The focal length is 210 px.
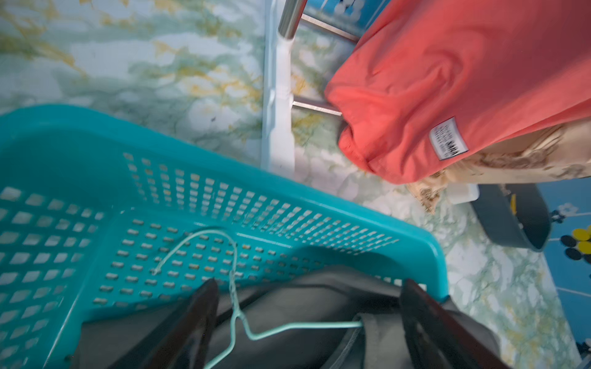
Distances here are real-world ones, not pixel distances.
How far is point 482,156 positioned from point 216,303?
41.5cm

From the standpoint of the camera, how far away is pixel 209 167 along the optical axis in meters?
0.143

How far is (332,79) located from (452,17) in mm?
163

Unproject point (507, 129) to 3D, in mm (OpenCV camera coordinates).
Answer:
(231, -46, 235)

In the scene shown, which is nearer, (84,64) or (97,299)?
(97,299)

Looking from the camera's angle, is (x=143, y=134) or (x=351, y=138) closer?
(x=143, y=134)

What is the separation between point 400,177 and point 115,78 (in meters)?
0.386

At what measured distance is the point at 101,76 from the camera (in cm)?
21.8

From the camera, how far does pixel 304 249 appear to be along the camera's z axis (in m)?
0.260

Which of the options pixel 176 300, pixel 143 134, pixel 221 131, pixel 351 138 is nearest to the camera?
pixel 143 134

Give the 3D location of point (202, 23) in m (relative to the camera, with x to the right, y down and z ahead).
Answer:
(-0.144, -0.196, 0.287)

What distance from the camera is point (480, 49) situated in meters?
0.253

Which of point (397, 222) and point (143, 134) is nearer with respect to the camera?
point (143, 134)

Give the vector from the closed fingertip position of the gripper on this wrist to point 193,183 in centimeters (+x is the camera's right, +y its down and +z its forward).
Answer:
(-8.7, -4.4, 6.5)

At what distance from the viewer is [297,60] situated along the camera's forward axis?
348mm

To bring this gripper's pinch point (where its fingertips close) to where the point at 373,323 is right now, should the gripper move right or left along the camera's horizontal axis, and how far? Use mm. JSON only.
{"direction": "right", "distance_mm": 59}

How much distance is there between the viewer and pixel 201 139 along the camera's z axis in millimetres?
246

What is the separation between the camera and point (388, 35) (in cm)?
31.4

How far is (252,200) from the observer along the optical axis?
17.7 centimetres

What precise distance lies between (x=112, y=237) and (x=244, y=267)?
0.402ft

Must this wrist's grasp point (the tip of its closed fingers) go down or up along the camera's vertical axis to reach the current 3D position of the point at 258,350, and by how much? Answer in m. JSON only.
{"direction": "down", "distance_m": 0.100}

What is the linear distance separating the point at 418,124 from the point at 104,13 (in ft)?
1.373

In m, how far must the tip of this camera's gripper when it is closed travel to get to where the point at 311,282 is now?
0.131

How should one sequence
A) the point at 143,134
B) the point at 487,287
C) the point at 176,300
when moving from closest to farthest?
1. the point at 143,134
2. the point at 176,300
3. the point at 487,287

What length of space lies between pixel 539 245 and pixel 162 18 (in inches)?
29.47

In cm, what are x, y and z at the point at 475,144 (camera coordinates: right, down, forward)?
(21.3, -3.3, 26.0)

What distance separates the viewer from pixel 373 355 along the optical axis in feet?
0.552
